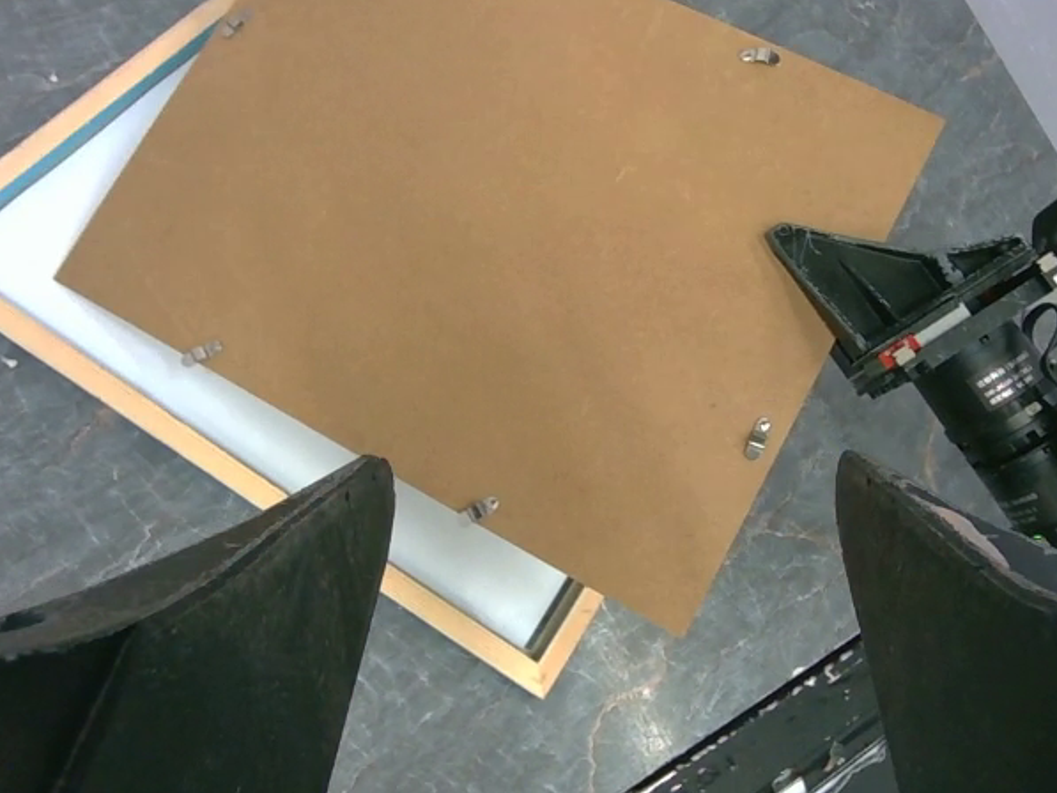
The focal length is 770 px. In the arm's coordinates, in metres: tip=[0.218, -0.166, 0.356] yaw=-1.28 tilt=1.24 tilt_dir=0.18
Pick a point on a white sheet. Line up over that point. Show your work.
White sheet: at (470, 567)
Going straight down, the gripper lands at: (448, 591)
Offset right in the image ≈ 0.012 m
Offset up in the image ≈ 0.014 m
Image right, in the arm's axes = (cos(yaw), sin(yaw)) = (cos(-1.28), sin(-1.28)) = (0.287, -0.958)
Image up, in the arm's axes = (-sin(yaw), cos(yaw)) = (0.958, 0.287)
Move = offset right × image right + offset up × image up = 0.012 × (0.287, -0.958) + 0.014 × (0.958, 0.287) = (0.017, -0.007) m
New position = tip + move = (0.218, -0.166) + (0.017, -0.007) = (0.235, -0.173) m
Length of the move = √(0.017² + (-0.007)²) = 0.018 m
Already lined up (within 0.02 m)? 0.018 < 0.02, so yes
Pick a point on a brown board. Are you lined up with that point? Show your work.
Brown board: at (466, 174)
Going straight down, the gripper lands at: (448, 591)
Offset right in the image ≈ -0.014 m, after correcting for the viewing angle (in raw pixels, the point is right of the landing spot)
Offset up in the image ≈ 0.210 m
Image right, in the arm's axes = (cos(yaw), sin(yaw)) = (cos(-1.28), sin(-1.28)) = (0.287, -0.958)
Image up, in the arm's axes = (-sin(yaw), cos(yaw)) = (0.958, 0.287)
Move = offset right × image right + offset up × image up = -0.014 × (0.287, -0.958) + 0.210 × (0.958, 0.287) = (0.197, 0.074) m
New position = tip + move = (0.218, -0.166) + (0.197, 0.074) = (0.415, -0.092) m
Length of the move = √(0.197² + 0.074²) = 0.210 m
Lined up (within 0.02 m)? 0.210 ≥ 0.02, so no
